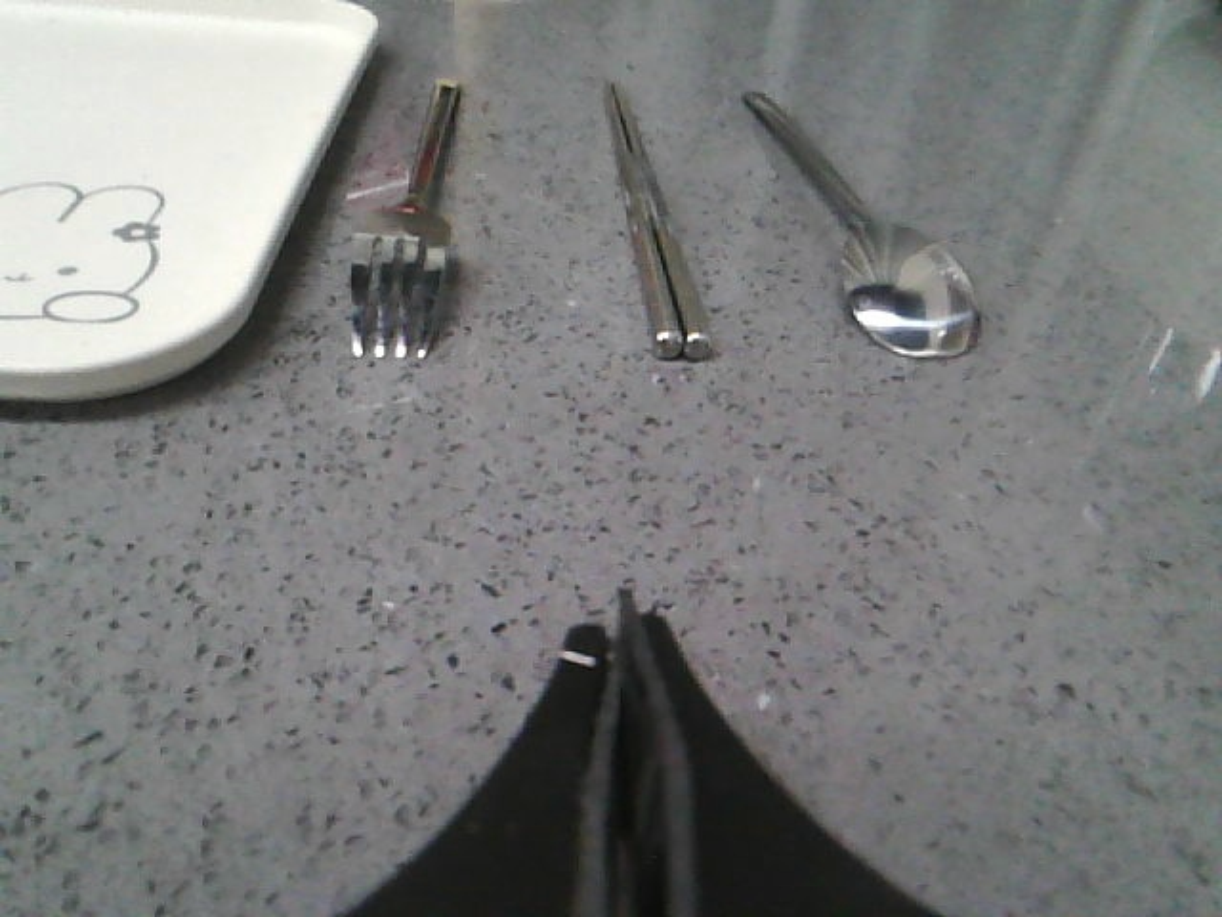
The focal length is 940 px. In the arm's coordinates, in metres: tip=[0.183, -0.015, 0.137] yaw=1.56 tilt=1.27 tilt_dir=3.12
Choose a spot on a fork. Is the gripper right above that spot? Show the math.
Fork: at (401, 247)
Going straight down, the gripper lands at: (622, 826)
Offset right in the picture ≈ -0.054 m
Offset up in the picture ≈ 0.140 m
Picture right, in the arm's axes = (cos(yaw), sin(yaw)) = (cos(1.56), sin(1.56)) = (0.011, 1.000)
Picture up, in the arm's axes = (-sin(yaw), cos(yaw)) = (-1.000, 0.011)
Move = offset right × picture right + offset up × picture up = -0.054 × (0.011, 1.000) + 0.140 × (-1.000, 0.011) = (-0.141, -0.052) m
Goal = tip + move = (0.183, -0.015) + (-0.141, -0.052) = (0.042, -0.067) m
Distance to move = √((-0.141)² + (-0.052)²) = 0.150 m
Lined up (within 0.02 m)? 0.150 ≥ 0.02, so no
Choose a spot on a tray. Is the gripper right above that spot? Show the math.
Tray: at (167, 125)
Going straight down, the gripper lands at: (622, 826)
Offset right in the picture ≈ -0.143 m
Offset up in the picture ≈ 0.230 m
Picture right, in the arm's axes = (cos(yaw), sin(yaw)) = (cos(1.56), sin(1.56)) = (0.011, 1.000)
Picture up, in the arm's axes = (-sin(yaw), cos(yaw)) = (-1.000, 0.011)
Move = offset right × picture right + offset up × picture up = -0.143 × (0.011, 1.000) + 0.230 × (-1.000, 0.011) = (-0.232, -0.140) m
Goal = tip + move = (0.183, -0.015) + (-0.232, -0.140) = (-0.049, -0.155) m
Distance to move = √((-0.232)² + (-0.140)²) = 0.271 m
Lined up (within 0.02 m)? 0.271 ≥ 0.02, so no
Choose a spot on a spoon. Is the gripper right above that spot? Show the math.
Spoon: at (909, 295)
Going straight down, the gripper lands at: (622, 826)
Offset right in the picture ≈ 0.076 m
Offset up in the picture ≈ 0.145 m
Picture right, in the arm's axes = (cos(yaw), sin(yaw)) = (cos(1.56), sin(1.56)) = (0.011, 1.000)
Picture up, in the arm's axes = (-sin(yaw), cos(yaw)) = (-1.000, 0.011)
Move = offset right × picture right + offset up × picture up = 0.076 × (0.011, 1.000) + 0.145 × (-1.000, 0.011) = (-0.144, 0.078) m
Goal = tip + move = (0.183, -0.015) + (-0.144, 0.078) = (0.039, 0.063) m
Distance to move = √((-0.144)² + 0.078²) = 0.164 m
Lined up (within 0.02 m)? 0.164 ≥ 0.02, so no
